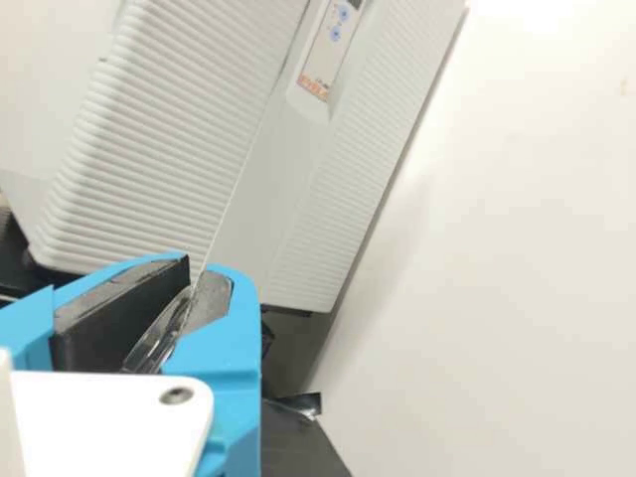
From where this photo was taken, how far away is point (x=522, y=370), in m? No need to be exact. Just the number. 0.38
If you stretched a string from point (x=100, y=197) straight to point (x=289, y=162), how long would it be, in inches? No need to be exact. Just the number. 7
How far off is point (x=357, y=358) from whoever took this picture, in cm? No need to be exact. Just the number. 54
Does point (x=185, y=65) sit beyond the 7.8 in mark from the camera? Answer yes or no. Yes.
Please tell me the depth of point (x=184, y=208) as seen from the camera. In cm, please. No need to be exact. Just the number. 39
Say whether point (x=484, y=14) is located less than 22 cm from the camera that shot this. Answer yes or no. No.
